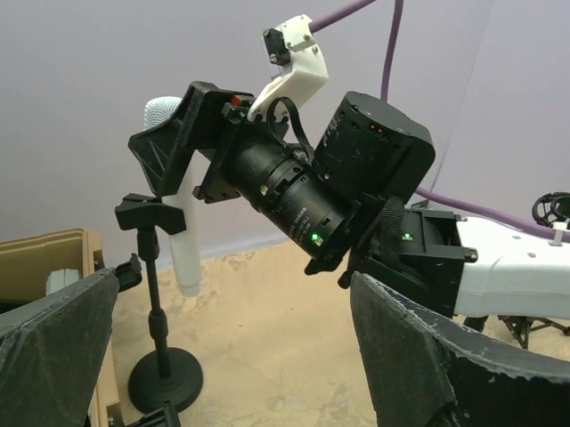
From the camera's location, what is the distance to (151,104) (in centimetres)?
33.2

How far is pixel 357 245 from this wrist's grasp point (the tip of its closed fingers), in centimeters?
14.5

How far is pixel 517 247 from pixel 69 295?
26.6 centimetres

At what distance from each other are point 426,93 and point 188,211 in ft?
2.341

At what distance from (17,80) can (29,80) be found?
1.6 centimetres

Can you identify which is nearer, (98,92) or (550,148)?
(98,92)

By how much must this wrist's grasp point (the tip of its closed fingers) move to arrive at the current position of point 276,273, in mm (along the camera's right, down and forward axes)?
(1, 100, 651)

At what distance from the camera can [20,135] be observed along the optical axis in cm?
56.8

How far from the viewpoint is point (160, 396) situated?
525 millimetres

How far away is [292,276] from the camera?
2.587 feet

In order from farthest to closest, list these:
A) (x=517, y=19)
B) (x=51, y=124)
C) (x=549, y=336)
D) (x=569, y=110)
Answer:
(x=517, y=19)
(x=569, y=110)
(x=549, y=336)
(x=51, y=124)

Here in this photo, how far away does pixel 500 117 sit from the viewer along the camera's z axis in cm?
89.1

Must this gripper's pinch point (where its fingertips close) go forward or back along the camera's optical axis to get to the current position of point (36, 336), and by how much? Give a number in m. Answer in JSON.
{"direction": "back", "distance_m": 0.062}

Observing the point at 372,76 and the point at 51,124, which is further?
the point at 372,76

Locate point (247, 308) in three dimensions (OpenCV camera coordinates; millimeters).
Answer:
(-71, 176, 705)

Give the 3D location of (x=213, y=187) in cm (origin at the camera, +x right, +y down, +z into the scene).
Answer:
(-5.8, -2.1, 30.5)

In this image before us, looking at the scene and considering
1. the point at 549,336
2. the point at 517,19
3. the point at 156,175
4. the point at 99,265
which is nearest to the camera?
the point at 156,175

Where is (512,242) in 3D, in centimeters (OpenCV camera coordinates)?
(15.2, 2.0, 26.8)

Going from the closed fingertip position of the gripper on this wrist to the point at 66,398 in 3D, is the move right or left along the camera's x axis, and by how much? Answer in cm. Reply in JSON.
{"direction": "left", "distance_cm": 4.1}

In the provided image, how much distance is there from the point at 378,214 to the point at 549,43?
0.761 m

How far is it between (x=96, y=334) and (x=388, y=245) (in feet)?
0.623

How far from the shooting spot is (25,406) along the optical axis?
8.1cm

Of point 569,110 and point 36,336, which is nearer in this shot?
point 36,336

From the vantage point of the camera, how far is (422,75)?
86.6 cm

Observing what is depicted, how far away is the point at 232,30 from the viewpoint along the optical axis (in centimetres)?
63.2

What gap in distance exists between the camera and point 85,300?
0.366 feet

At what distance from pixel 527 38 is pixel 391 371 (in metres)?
0.931
